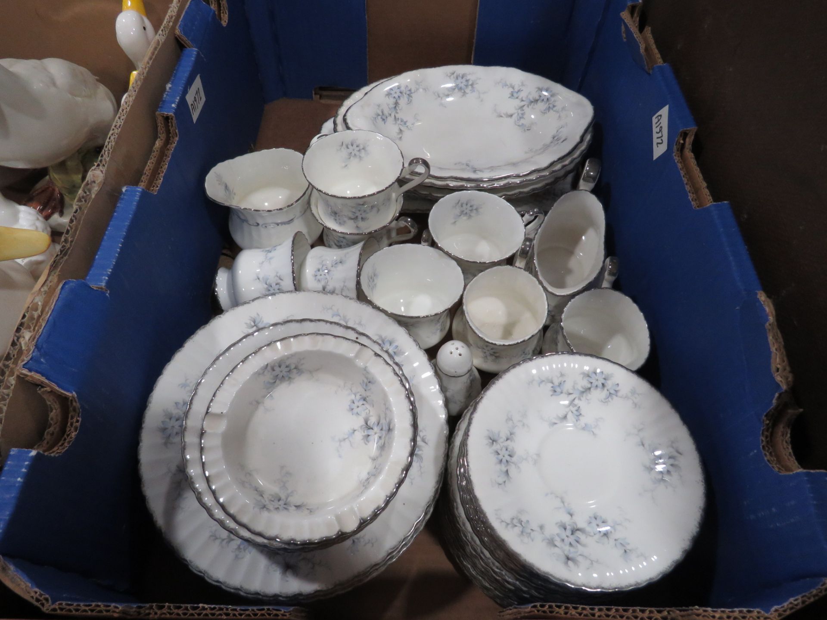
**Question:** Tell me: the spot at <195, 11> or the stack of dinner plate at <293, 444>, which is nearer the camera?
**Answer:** the stack of dinner plate at <293, 444>

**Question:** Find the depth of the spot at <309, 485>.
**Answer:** approximately 485 millimetres

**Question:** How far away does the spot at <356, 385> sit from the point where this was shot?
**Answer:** approximately 496 millimetres

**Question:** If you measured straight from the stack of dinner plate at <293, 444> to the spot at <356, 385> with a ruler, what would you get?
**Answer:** approximately 74 millimetres

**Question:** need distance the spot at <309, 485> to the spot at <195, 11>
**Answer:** approximately 578 millimetres

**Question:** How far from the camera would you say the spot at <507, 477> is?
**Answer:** approximately 515 millimetres

